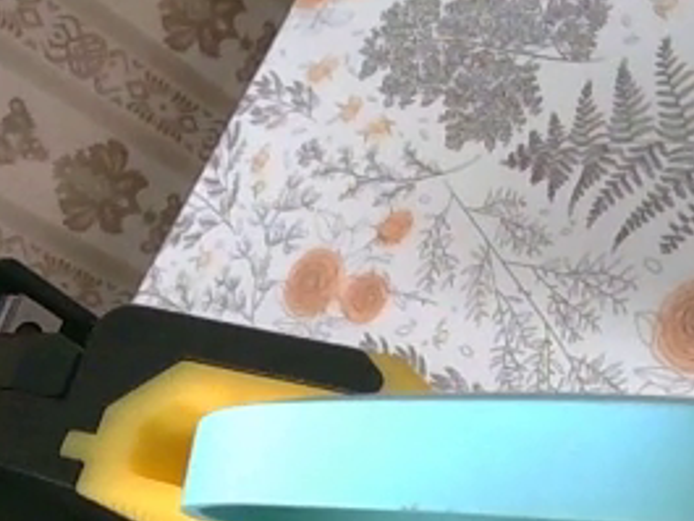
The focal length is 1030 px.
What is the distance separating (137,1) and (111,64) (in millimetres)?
45

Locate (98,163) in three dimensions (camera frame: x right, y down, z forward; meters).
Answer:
(-0.171, -0.066, 0.698)

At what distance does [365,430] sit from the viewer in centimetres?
7.1

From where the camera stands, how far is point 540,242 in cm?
46.9

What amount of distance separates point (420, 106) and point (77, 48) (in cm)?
24.7

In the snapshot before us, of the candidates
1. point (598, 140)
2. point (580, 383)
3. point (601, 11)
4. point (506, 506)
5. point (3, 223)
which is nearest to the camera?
point (506, 506)

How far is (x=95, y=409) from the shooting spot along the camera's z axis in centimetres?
12.5

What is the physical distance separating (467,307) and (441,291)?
1.8 centimetres

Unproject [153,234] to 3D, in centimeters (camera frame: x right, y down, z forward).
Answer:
(-14.1, -1.9, 73.8)

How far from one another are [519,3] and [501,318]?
0.175 metres

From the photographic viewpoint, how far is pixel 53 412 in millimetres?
127

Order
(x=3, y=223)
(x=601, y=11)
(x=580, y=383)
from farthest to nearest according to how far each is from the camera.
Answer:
(x=3, y=223) → (x=601, y=11) → (x=580, y=383)

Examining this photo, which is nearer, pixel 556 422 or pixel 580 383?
pixel 556 422

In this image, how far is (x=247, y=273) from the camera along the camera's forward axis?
59.2cm

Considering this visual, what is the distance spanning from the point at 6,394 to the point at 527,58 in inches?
16.85

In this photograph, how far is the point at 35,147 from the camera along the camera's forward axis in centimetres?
66.6

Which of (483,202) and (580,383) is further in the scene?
(483,202)

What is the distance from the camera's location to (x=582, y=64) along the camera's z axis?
1.632 feet

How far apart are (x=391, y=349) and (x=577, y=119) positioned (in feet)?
0.450

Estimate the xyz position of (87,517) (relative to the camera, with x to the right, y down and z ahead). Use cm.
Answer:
(-3.7, 3.6, 14.0)

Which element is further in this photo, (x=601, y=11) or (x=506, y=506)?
(x=601, y=11)

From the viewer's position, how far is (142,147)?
71.5 centimetres

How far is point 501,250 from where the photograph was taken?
48.1cm
